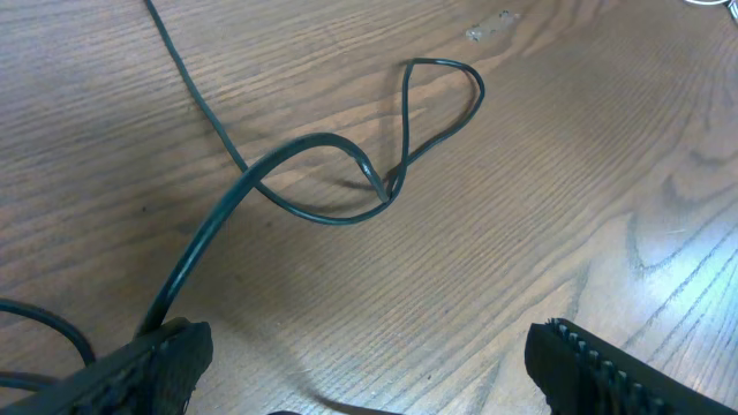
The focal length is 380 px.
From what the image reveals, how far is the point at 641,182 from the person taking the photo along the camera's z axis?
1.161 feet

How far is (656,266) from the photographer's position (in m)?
0.320

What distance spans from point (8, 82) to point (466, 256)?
1.060 ft

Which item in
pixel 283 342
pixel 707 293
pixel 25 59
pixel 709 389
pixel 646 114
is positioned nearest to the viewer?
pixel 283 342

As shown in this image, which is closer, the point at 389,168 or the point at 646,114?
the point at 389,168

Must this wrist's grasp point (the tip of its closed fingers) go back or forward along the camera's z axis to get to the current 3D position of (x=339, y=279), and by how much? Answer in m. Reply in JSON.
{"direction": "forward", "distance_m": 0.149}

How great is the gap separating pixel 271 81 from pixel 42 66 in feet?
0.482

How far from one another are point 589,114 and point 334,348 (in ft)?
1.085

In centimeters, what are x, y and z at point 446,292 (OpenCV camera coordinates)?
(5.2, 5.9, 26.1)

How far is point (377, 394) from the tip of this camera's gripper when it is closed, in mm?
152

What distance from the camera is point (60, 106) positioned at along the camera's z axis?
0.238 meters

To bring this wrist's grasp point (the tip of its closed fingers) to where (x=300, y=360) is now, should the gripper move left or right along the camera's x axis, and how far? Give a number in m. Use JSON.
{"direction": "left", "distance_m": 0.041}

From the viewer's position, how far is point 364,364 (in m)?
0.229

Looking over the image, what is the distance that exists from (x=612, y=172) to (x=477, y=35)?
0.606 ft

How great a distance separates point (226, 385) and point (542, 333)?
17.7 cm

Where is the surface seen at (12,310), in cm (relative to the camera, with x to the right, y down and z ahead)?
(-18.6, 5.3, 19.2)

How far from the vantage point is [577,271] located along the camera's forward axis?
0.296 metres

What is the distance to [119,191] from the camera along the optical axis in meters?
0.229

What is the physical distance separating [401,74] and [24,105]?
266 millimetres

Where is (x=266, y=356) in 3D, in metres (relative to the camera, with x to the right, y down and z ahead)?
(-0.061, 0.086, 0.217)

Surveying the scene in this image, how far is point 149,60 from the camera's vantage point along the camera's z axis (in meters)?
0.266

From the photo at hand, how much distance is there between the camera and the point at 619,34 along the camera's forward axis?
43.7 centimetres

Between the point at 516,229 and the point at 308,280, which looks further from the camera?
the point at 516,229

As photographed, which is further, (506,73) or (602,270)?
(506,73)

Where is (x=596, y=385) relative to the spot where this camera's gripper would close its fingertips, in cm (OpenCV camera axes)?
(4.8, 0.3, -1.8)

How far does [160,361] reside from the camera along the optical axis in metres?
0.082

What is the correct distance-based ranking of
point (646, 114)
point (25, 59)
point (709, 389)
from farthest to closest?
point (646, 114) > point (709, 389) > point (25, 59)
